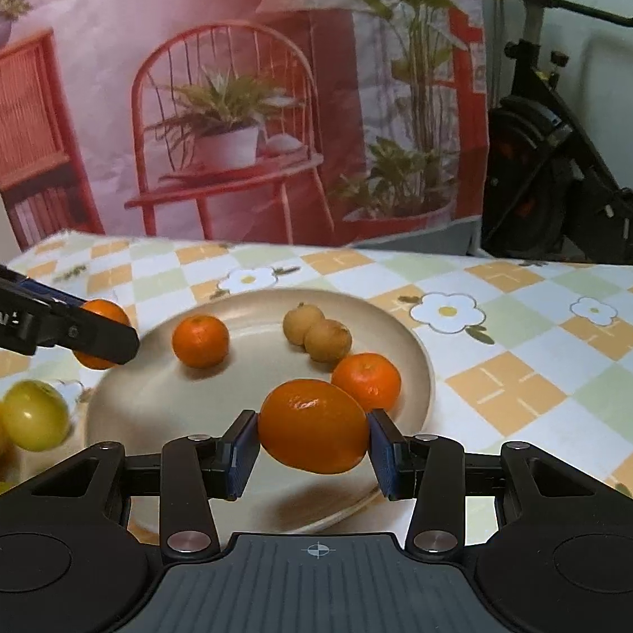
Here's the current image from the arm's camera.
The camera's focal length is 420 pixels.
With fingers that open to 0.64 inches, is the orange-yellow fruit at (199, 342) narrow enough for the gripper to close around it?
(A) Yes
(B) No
B
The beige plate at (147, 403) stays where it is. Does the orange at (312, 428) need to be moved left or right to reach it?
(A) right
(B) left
B
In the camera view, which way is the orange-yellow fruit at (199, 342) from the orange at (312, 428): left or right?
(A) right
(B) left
B
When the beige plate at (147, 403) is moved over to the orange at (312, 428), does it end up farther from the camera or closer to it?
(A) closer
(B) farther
A
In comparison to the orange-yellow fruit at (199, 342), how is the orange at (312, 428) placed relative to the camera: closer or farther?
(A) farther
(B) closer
B
